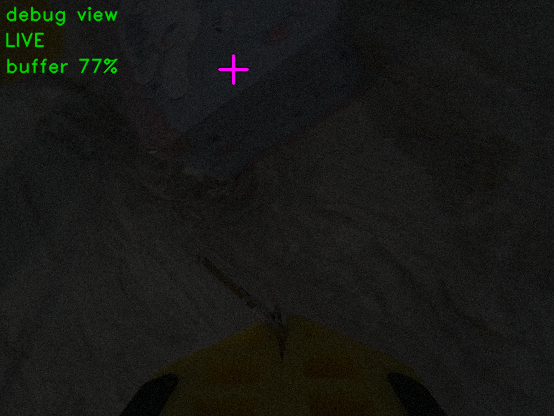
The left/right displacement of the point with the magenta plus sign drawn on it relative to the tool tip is 2.4 centimetres to the left.
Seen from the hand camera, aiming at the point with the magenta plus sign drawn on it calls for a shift up.
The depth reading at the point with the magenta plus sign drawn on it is 17.0 centimetres.
